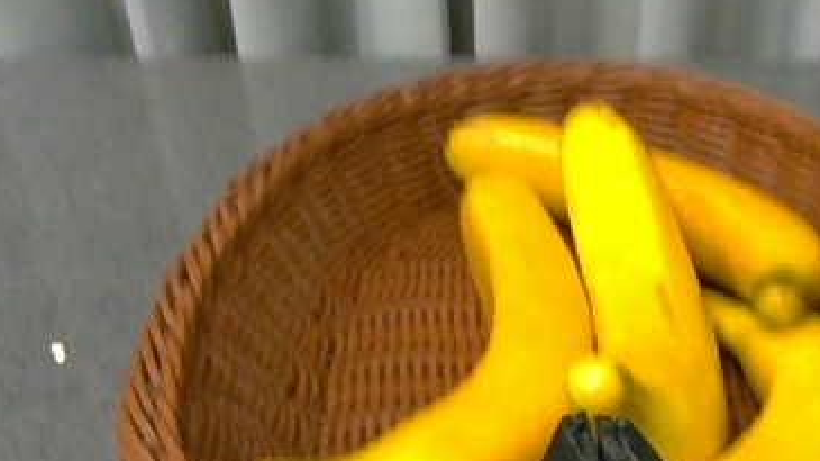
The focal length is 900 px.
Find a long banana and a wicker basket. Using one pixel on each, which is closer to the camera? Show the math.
Long banana: pixel (648, 304), depth ≈ 29.2 cm
Wicker basket: pixel (317, 313), depth ≈ 34.8 cm
Compare the depths: 29.2 < 34.8
Answer: long banana
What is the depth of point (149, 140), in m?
0.520
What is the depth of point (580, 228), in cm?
33.1
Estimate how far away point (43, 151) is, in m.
0.509
